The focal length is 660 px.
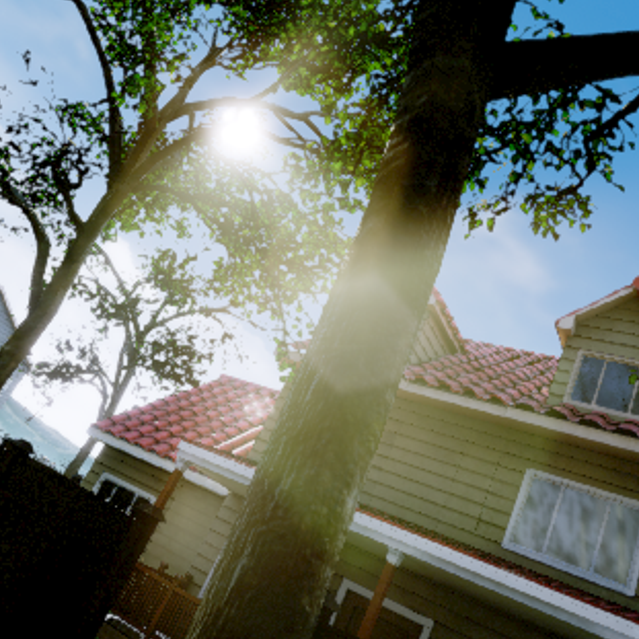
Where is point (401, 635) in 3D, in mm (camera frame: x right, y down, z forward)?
(1356, 5102, 10866)

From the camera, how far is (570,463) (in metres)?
11.1

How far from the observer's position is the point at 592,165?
7.96m

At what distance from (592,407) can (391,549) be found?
4.46 meters

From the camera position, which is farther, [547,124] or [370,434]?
[547,124]

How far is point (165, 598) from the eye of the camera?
10.9 m

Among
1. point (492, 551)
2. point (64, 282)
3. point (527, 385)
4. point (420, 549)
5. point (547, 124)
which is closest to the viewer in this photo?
point (547, 124)

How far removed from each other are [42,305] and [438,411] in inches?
407

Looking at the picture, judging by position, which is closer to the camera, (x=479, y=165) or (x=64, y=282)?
(x=479, y=165)

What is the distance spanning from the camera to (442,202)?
12.4ft

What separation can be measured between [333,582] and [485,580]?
3.68 metres

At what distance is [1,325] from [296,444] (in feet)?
139

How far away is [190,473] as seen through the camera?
1489cm

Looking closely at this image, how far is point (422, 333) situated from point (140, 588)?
7.10 meters

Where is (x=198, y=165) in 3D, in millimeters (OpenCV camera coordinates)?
(-4105, -5307, 22392)

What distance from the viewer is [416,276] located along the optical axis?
3.66 metres

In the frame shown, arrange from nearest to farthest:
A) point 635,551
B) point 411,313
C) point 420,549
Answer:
point 411,313, point 420,549, point 635,551

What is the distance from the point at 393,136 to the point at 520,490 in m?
9.12

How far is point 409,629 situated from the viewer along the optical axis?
10.8m

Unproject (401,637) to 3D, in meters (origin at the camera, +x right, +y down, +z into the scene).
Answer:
(1.35, 5.12, 10.84)

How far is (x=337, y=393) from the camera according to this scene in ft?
10.9

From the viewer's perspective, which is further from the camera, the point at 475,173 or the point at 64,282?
the point at 64,282

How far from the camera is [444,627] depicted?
10.6 meters
